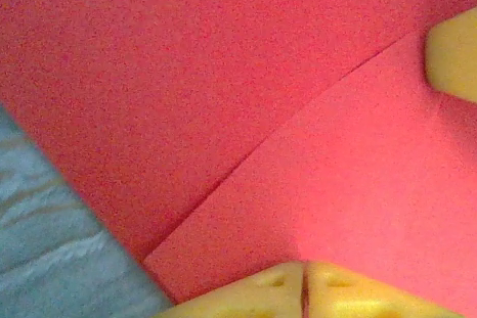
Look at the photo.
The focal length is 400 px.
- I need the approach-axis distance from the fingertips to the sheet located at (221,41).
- 0.6 cm
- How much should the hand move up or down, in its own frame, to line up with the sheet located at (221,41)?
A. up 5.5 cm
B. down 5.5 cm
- A
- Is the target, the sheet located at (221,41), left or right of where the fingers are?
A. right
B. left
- B
